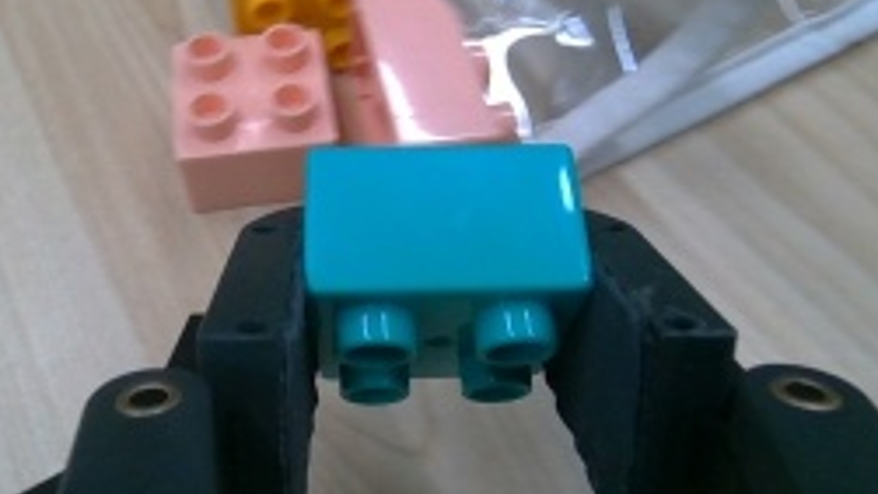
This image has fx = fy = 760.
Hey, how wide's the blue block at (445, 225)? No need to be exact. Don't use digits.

thirty millimetres

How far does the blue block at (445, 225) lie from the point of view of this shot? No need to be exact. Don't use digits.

eighty-two millimetres

